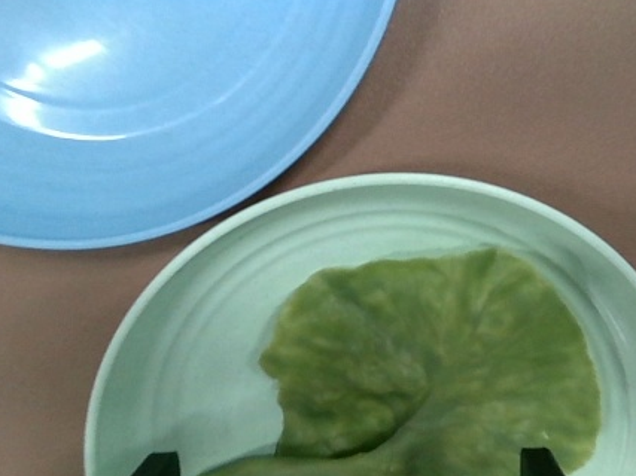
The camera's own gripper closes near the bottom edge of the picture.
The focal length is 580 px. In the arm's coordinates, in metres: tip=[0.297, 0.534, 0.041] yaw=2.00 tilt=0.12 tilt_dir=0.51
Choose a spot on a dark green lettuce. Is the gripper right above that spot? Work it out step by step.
Dark green lettuce: at (432, 378)
Going straight down, the gripper lands at: (356, 404)
Error right in the picture ≈ 0.026 m
Error up in the picture ≈ 0.008 m
Picture right, in the arm's axes = (cos(yaw), sin(yaw)) = (cos(2.00), sin(2.00)) = (-0.416, 0.909)
Picture up, in the arm's axes = (-sin(yaw), cos(yaw)) = (-0.909, -0.416)
Move = error right · picture right + error up · picture up = 0.026 · (-0.416, 0.909) + 0.008 · (-0.909, -0.416) = (-0.018, 0.020) m
Target = tip + move = (0.297, 0.534) + (-0.018, 0.020) = (0.279, 0.554) m
Distance to move = √((-0.018)² + 0.020²) = 0.027 m
Lined up (within 0.02 m)? 0.027 ≥ 0.02, so no
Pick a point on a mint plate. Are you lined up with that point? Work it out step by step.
Mint plate: at (195, 336)
Going straight down, the gripper lands at: (356, 404)
Error right in the picture ≈ -0.053 m
Error up in the picture ≈ 0.023 m
Picture right, in the arm's axes = (cos(yaw), sin(yaw)) = (cos(2.00), sin(2.00)) = (-0.416, 0.909)
Picture up, in the arm's axes = (-sin(yaw), cos(yaw)) = (-0.909, -0.416)
Move = error right · picture right + error up · picture up = -0.053 · (-0.416, 0.909) + 0.023 · (-0.909, -0.416) = (0.001, -0.058) m
Target = tip + move = (0.297, 0.534) + (0.001, -0.058) = (0.298, 0.476) m
Distance to move = √(0.001² + (-0.058)²) = 0.058 m
Lined up (within 0.02 m)? 0.058 ≥ 0.02, so no
